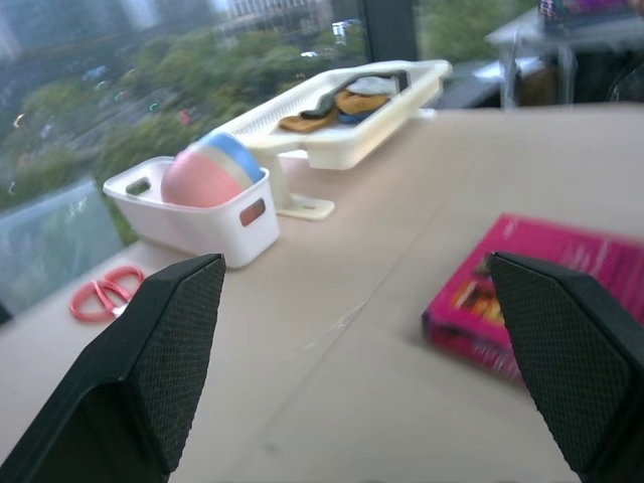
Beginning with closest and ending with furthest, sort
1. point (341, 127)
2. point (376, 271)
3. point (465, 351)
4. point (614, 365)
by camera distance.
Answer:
1. point (614, 365)
2. point (465, 351)
3. point (376, 271)
4. point (341, 127)

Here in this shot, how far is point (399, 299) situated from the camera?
0.351 m

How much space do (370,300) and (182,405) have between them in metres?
0.296

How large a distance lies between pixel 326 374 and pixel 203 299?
0.236 metres

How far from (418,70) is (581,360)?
679 millimetres

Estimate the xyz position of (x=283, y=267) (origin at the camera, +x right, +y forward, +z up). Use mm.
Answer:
(-43, 438, -27)

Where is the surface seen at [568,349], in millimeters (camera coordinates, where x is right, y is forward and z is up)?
(45, 72, -20)

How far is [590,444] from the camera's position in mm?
66

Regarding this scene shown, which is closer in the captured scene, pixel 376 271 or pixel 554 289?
pixel 554 289

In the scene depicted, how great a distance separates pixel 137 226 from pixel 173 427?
0.543 metres

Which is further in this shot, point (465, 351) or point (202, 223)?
point (202, 223)

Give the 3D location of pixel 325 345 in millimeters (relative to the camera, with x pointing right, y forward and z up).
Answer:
(3, 326, -84)

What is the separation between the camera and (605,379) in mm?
63

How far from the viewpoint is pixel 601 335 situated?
0.064 metres

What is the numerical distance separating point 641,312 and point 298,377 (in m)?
0.240

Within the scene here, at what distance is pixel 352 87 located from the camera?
0.614 m

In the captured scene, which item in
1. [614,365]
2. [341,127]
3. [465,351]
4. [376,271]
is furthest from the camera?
[341,127]

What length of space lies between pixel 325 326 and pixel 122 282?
0.292 meters

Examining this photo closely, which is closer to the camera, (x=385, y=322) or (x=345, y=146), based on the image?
(x=385, y=322)

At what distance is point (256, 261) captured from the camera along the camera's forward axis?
0.455 metres

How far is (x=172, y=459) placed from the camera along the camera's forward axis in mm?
69

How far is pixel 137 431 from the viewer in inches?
2.38

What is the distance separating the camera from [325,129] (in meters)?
0.590
